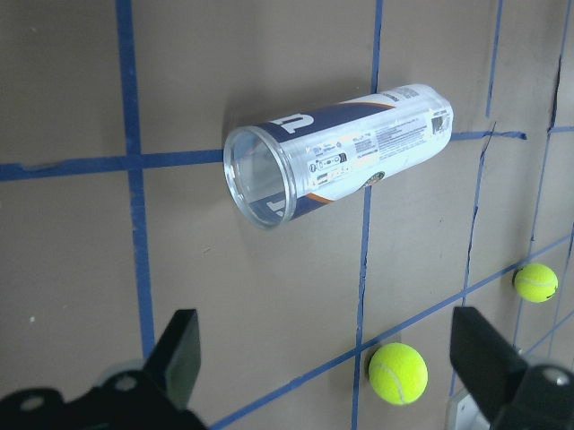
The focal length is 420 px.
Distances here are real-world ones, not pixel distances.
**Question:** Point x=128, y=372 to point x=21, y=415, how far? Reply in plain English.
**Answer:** approx 0.023m

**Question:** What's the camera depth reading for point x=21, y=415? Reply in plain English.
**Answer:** Approximately 0.087m.

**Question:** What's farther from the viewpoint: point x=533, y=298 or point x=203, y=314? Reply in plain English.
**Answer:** Point x=533, y=298, I'd say.

